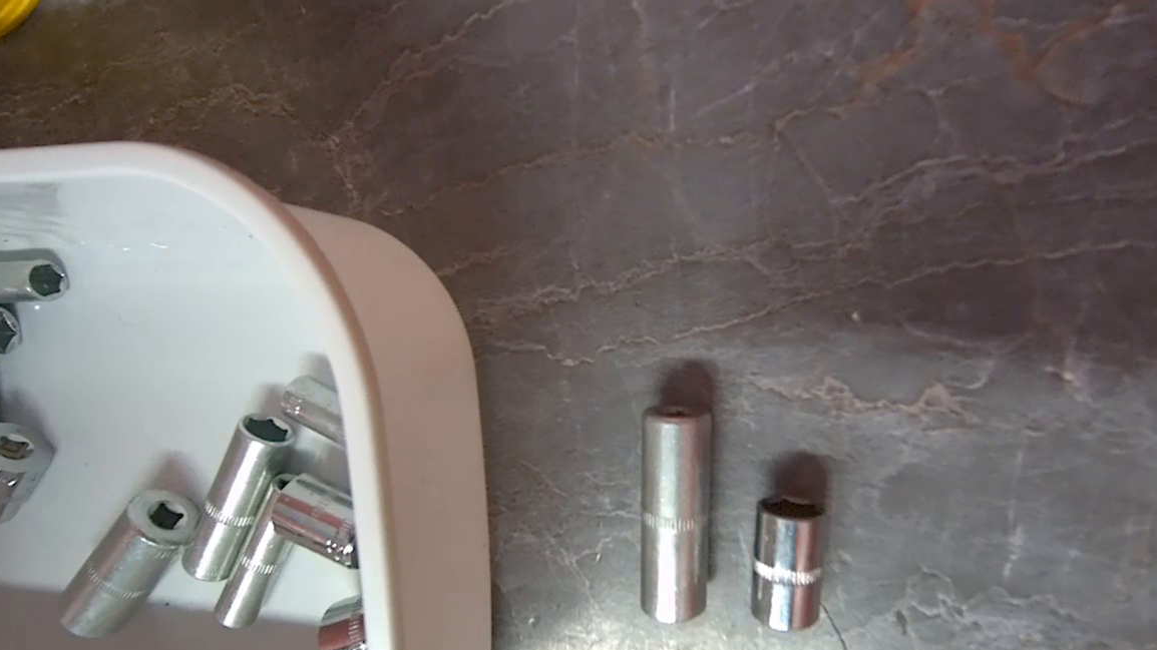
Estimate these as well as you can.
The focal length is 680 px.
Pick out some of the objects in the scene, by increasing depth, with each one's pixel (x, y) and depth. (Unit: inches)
1. silver metal socket: [787, 568], 6.2 in
2. silver metal socket: [676, 443], 6.3 in
3. silver metal socket: [315, 516], 7.4 in
4. silver metal socket: [260, 448], 7.5 in
5. silver metal socket: [306, 402], 7.6 in
6. silver metal socket: [127, 564], 7.9 in
7. silver metal socket: [244, 594], 8.0 in

